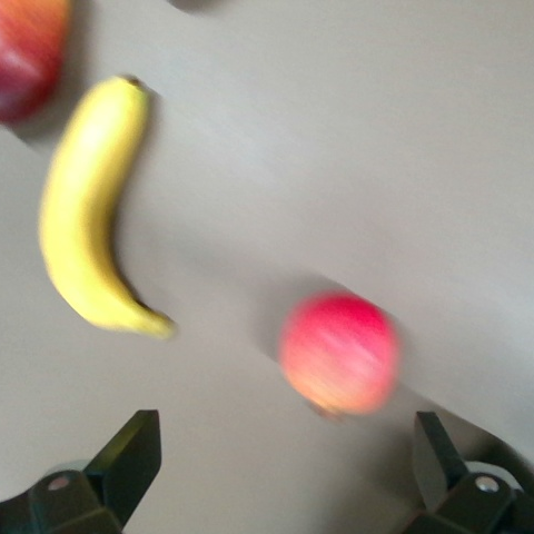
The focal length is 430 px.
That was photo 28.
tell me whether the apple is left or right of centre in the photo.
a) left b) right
a) left
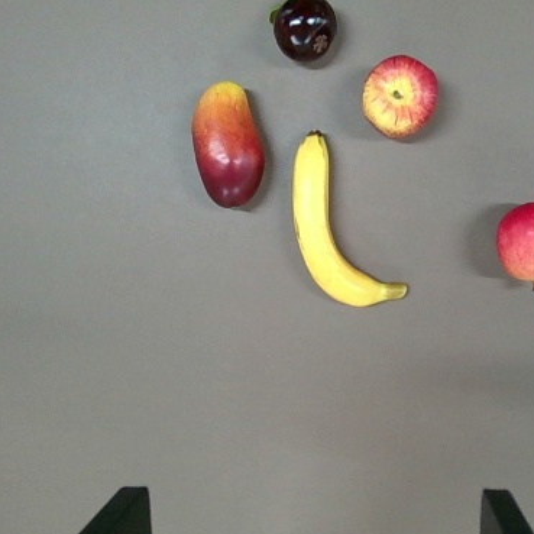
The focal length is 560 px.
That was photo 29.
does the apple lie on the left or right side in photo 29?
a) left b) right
b) right
